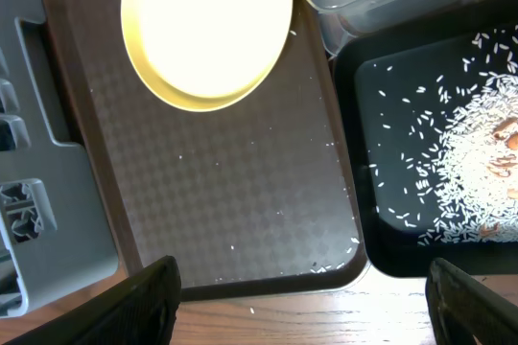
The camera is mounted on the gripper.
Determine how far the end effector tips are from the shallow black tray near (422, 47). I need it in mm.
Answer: 225 mm.
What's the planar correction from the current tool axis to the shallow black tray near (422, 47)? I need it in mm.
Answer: Right by 97 mm, then up by 58 mm.
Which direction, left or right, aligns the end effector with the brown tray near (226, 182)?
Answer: Left.
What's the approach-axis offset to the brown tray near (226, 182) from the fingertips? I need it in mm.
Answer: 218 mm.
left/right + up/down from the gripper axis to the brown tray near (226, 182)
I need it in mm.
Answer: Left by 77 mm, then down by 75 mm.
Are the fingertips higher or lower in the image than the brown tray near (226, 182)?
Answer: Lower.
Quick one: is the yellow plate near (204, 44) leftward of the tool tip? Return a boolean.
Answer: True
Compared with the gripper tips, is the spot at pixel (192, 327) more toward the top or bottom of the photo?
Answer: Bottom.
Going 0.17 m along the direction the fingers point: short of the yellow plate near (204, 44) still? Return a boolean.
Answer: True
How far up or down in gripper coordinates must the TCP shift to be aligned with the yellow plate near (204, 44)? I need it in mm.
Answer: Up by 58 mm.
